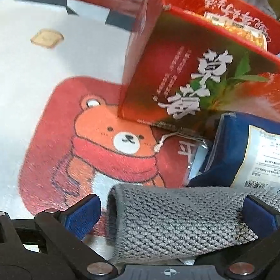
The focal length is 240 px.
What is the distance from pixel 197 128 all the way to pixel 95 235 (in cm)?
13.8

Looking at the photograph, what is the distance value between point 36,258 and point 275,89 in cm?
20.9

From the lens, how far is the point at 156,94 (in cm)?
19.9

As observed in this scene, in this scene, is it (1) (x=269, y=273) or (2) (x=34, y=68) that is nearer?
(1) (x=269, y=273)

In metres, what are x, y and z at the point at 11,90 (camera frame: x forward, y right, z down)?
(0.204, -0.126, -0.046)

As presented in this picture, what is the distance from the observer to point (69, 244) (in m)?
0.071

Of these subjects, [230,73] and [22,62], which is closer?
[230,73]

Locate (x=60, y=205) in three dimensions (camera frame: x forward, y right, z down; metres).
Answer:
(0.159, -0.057, 0.046)

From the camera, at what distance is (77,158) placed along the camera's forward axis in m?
0.187

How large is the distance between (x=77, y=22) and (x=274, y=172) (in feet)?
1.083

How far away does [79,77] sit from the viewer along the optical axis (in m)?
0.246

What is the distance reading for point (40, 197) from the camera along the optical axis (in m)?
0.157

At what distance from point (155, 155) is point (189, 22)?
4.60 inches

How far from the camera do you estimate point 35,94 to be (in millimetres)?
212

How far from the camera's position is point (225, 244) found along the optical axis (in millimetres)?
128

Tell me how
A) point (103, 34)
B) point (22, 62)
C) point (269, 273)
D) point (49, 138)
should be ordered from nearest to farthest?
point (269, 273) → point (49, 138) → point (22, 62) → point (103, 34)

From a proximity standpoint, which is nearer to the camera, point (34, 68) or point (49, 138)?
point (49, 138)

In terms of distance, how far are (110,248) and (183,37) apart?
0.153m

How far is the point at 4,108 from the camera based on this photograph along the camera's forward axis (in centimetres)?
19.0

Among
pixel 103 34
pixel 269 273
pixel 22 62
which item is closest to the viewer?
pixel 269 273

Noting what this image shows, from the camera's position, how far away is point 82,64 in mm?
260

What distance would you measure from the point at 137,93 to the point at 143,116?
2.6cm

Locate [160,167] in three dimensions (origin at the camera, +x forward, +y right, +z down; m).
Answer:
(0.206, 0.018, 0.024)
